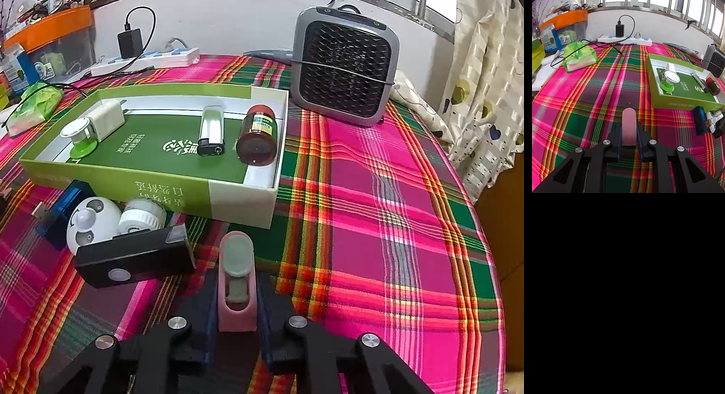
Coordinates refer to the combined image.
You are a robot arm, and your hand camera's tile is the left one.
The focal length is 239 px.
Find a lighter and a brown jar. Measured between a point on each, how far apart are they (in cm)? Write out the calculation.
Lighter: at (211, 131), depth: about 20.2 cm
Brown jar: at (258, 136), depth: about 16.5 cm
Gap across the image: about 4.1 cm
Depth gap = 20.2 - 16.5 = 3.7 cm
Straight-line distance = sqrt(gap across the image^2 + depth gap^2) = sqrt(4.1^2 + 3.7^2) = 5.5 cm
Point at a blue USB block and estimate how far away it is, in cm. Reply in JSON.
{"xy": [59, 212], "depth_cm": 13.5}
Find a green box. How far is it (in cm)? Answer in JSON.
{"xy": [159, 185], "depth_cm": 13.9}
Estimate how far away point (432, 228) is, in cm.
14.8
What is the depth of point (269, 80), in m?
0.327
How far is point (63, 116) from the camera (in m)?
0.202
